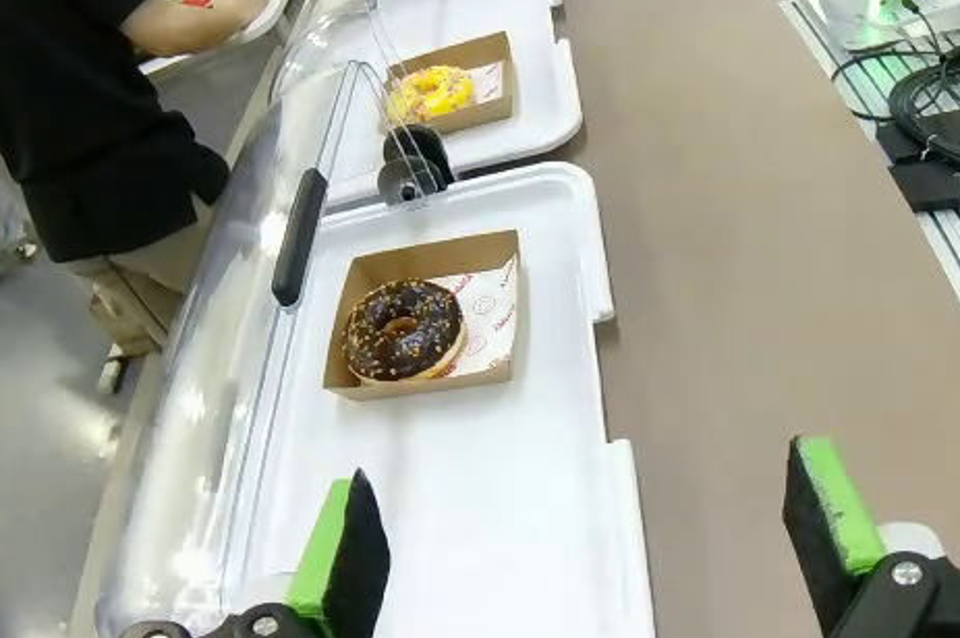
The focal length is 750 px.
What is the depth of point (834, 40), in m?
0.947
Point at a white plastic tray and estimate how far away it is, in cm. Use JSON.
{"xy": [517, 618], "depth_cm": 39.3}
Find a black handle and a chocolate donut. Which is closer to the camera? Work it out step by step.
Black handle: at (291, 266), depth ≈ 35.6 cm
Chocolate donut: at (405, 328), depth ≈ 54.3 cm
Compare the depths: 35.6 < 54.3
Closer: black handle
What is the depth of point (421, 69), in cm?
83.0
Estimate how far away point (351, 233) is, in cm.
65.5
